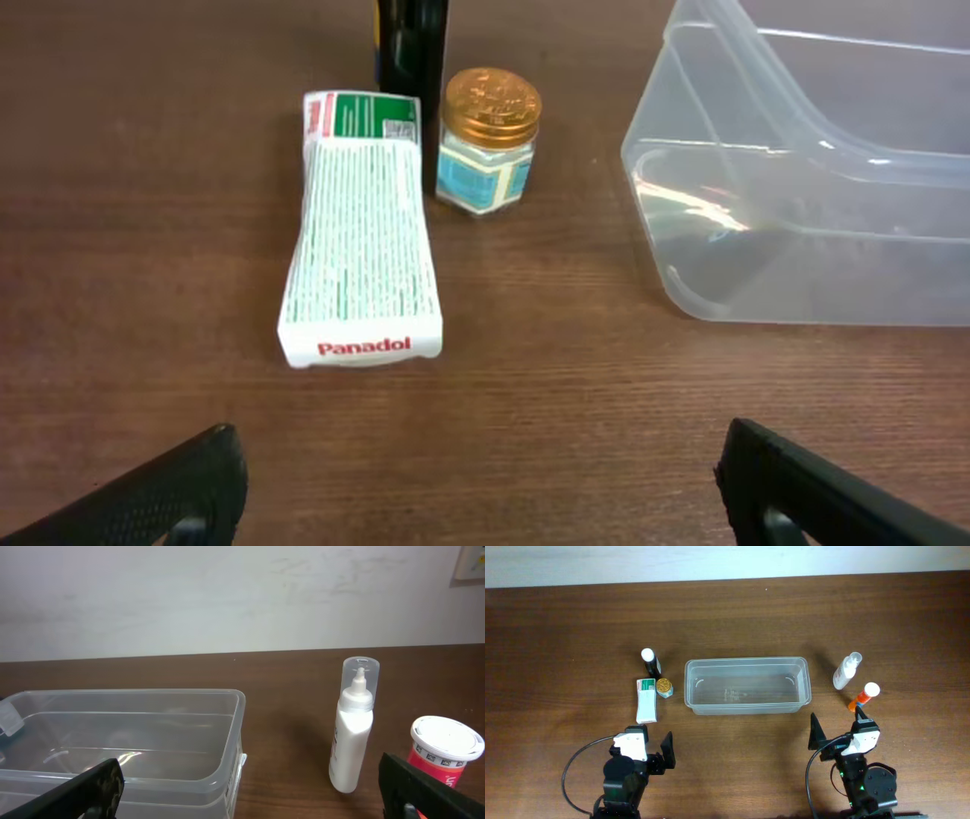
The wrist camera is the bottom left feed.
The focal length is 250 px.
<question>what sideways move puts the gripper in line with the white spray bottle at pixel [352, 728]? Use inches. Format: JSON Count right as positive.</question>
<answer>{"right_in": 4.0}</answer>
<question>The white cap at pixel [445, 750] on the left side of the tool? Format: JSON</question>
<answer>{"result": false}</answer>
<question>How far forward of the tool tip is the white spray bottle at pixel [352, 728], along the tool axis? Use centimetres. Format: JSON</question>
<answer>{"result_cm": 11.2}</answer>
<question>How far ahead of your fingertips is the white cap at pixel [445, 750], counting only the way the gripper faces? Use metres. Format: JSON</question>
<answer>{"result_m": 0.068}</answer>
